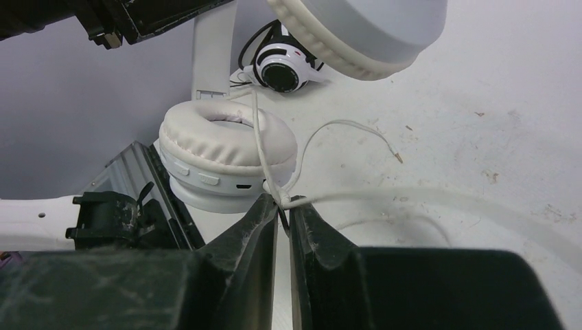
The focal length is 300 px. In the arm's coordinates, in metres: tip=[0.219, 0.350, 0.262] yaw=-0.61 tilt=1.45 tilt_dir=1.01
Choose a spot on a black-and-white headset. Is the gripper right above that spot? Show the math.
Black-and-white headset: at (281, 69)
Going straight down, the gripper lands at: (369, 289)
Offset right in the picture ≈ -0.083 m
Offset up in the picture ≈ 0.336 m
Picture right, in the arm's axes = (cos(yaw), sin(yaw)) = (cos(-0.61), sin(-0.61)) = (0.820, -0.573)
Picture up, in the arm's axes = (-sin(yaw), cos(yaw)) = (0.573, 0.820)
Move = offset right × picture right + offset up × picture up = -0.083 × (0.820, -0.573) + 0.336 × (0.573, 0.820) = (0.124, 0.323) m
Goal = tip + move = (0.219, 0.350) + (0.124, 0.323) = (0.343, 0.673) m
Length of the move = √(0.124² + 0.323²) = 0.346 m
Lined up (within 0.02 m)? 0.346 ≥ 0.02, so no
